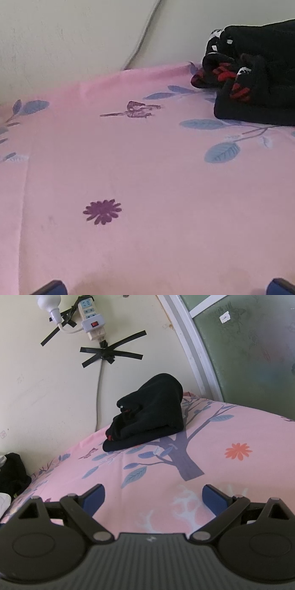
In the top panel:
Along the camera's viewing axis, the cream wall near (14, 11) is 39.2 cm out.
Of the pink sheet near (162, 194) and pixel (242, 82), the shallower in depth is the pink sheet near (162, 194).
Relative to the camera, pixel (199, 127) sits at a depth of 31.9 cm.
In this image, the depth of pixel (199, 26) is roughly 49.4 cm.
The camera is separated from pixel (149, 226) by 19.2 cm.
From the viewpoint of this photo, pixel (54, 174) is 26.2 cm away.
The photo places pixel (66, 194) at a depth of 23.3 cm.
